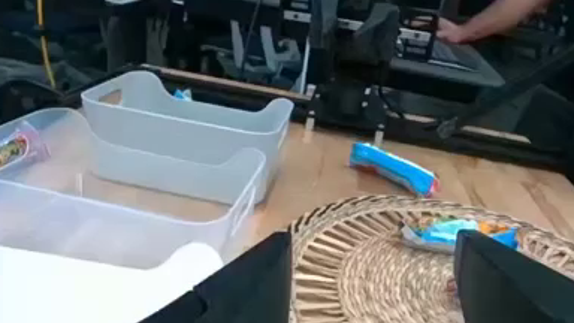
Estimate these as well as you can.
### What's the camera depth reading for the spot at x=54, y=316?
About 0.285 m

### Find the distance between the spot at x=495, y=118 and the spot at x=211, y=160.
About 0.562 m

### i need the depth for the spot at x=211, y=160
About 0.462 m

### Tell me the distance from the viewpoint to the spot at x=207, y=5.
About 1.078 m

